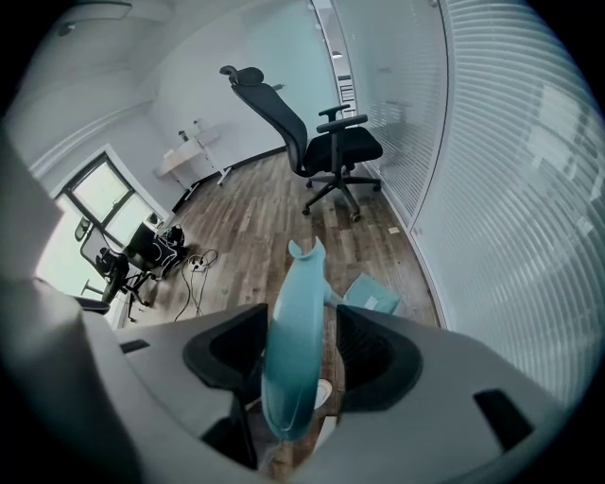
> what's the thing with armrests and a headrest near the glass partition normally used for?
It's for sitting on, usually while working at a desk.
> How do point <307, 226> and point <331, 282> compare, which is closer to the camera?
point <331, 282>
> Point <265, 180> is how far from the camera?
1.803 m
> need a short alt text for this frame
Gripper holding a teal object in an office
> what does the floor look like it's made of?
Wood or wood-look planks
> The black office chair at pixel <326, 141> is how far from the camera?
0.891 m
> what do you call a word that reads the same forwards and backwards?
It's called a palindrome, like "level".
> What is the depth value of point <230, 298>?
0.881 m
